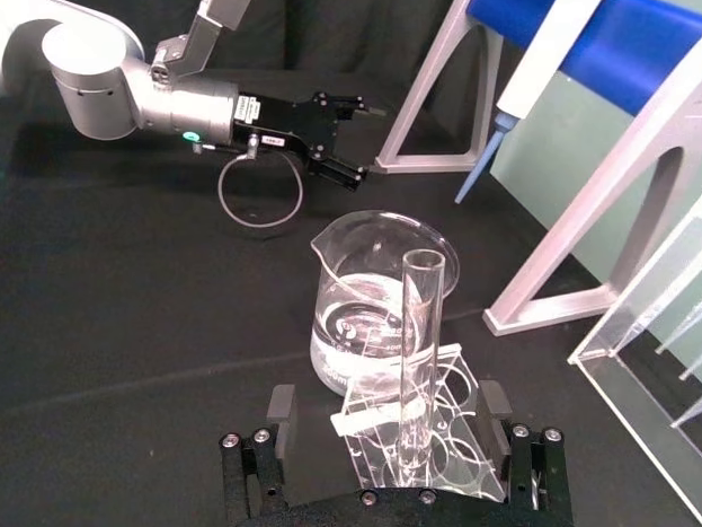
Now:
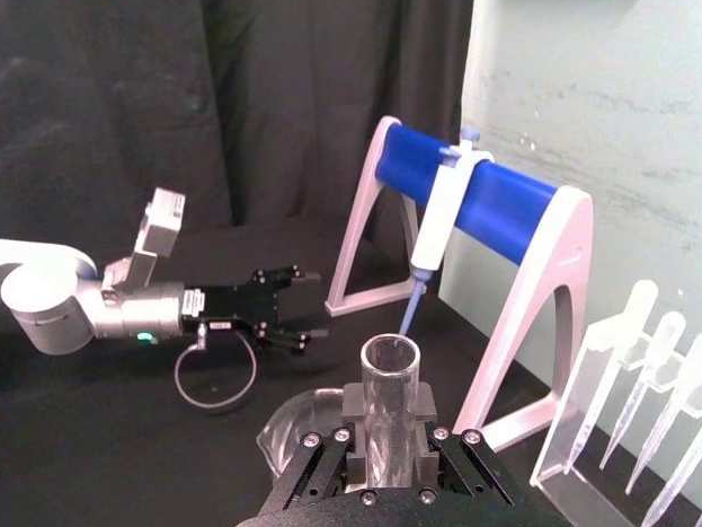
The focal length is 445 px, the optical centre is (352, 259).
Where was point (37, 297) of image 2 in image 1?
[81, 62]
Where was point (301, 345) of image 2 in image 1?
[357, 177]
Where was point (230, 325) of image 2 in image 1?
[283, 142]
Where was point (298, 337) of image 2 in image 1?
[354, 169]
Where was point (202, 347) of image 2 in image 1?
[252, 157]
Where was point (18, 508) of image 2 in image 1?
[56, 280]
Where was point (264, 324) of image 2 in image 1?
[320, 147]
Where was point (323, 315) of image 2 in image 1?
[374, 168]
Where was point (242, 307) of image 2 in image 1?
[299, 126]
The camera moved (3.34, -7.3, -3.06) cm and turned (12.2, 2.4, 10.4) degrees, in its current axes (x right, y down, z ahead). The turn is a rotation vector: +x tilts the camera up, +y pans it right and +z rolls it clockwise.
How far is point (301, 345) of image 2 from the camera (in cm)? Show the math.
Match in image 1: (357, 177)
Lens distortion: small
Corrected for the turn = (357, 177) rotated by (-12.2, -2.4, -10.4) degrees = (332, 274)
Shift in y = 274 - 345 = -71 px
Pixels from centre = 274 - 259 = 15 px
Depth = (focal length · move down - pixels from centre · move ahead) / shift = (445 · (-7.3) - 15 · (-3.06)) / (-71) = (-3248.5 - (-45.9)) / (-71) = -3202.6 / (-71) = 45.1 cm
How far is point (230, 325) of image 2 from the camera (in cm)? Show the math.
Match in image 1: (283, 142)
Lens distortion: small
Corrected for the turn = (283, 142) rotated by (-12.2, -2.4, -10.4) degrees = (255, 254)
Shift in y = 254 - 325 = -71 px
Pixels from centre = 254 - 259 = -5 px
Depth = (focal length · move down - pixels from centre · move ahead) / shift = (445 · (-7.3) - (-5) · (-3.06)) / (-71) = (-3248.5 - 15.3) / (-71) = -3263.8 / (-71) = 46.0 cm
